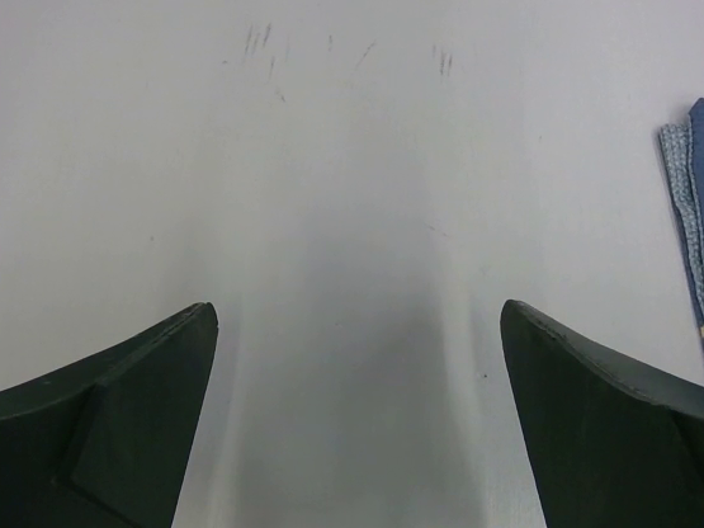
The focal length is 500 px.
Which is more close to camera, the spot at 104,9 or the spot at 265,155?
spot at 265,155
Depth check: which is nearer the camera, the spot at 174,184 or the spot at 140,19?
spot at 174,184
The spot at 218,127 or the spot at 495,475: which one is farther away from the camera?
spot at 218,127
